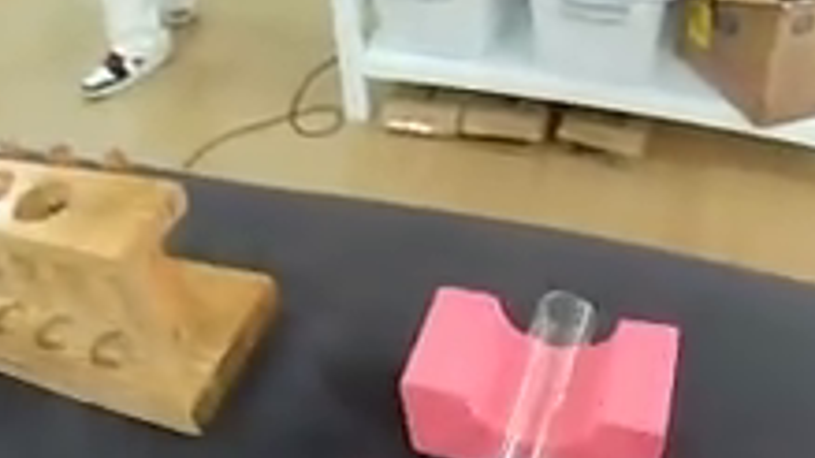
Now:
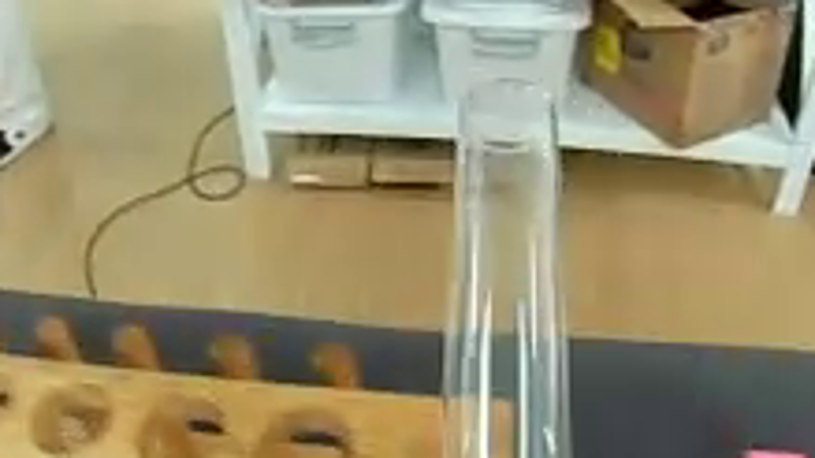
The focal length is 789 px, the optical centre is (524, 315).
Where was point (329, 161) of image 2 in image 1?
[423, 110]
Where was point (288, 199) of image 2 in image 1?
[381, 142]
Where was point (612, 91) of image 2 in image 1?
[700, 64]
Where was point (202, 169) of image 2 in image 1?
[305, 107]
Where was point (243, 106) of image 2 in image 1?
[345, 51]
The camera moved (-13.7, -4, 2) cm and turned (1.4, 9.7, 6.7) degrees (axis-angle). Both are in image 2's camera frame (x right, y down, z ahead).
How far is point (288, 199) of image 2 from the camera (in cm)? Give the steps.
In image 1: (381, 142)
Lens distortion: too large to triangulate
Estimated depth ≈ 158.4 cm
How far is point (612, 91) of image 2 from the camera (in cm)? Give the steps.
In image 1: (700, 64)
Lens distortion: too large to triangulate
Estimated depth ≈ 153.2 cm
